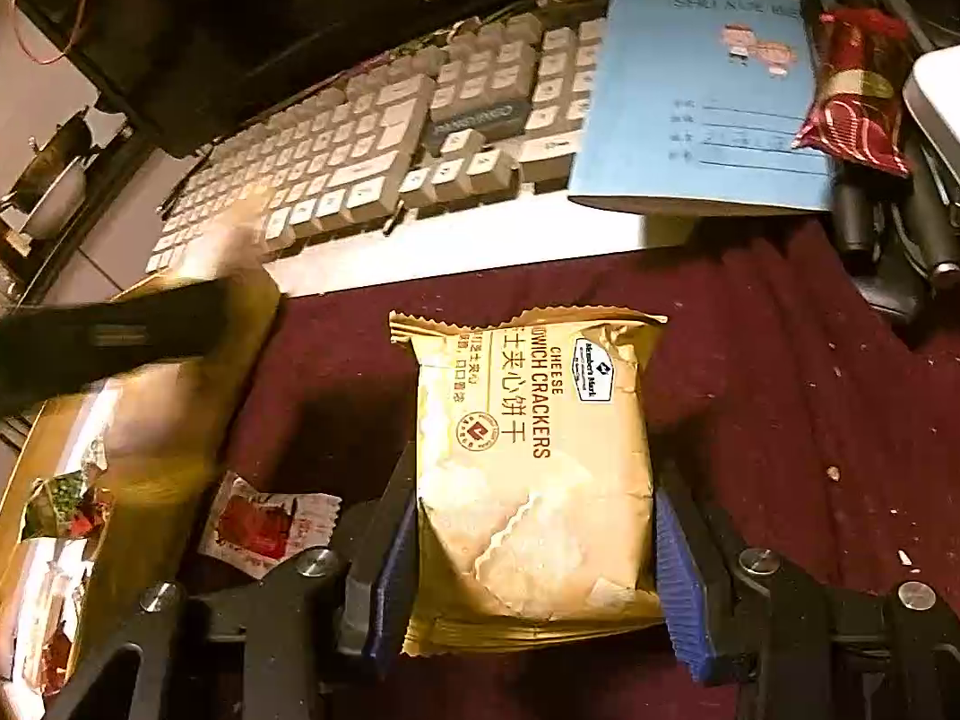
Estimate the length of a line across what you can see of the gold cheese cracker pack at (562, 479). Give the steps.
Physical span ≈ 4.6 cm
Endpoints: (416, 484), (651, 476)
Span in the image = √((651 − 416)² + (484 − 476)²) = 235 px
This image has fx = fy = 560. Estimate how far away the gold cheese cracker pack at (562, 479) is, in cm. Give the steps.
Distance from the camera = focal length × physical span ÷ span in the image = 560 × 4.6 ÷ 235 = 11.0 cm
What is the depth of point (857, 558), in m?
0.104
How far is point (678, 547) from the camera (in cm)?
8.3
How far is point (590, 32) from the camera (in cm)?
23.9
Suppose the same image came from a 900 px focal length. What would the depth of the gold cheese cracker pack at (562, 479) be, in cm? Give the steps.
Distance from the camera = focal length × physical span ÷ span in the image = 900 × 4.6 ÷ 235 = 17.6 cm
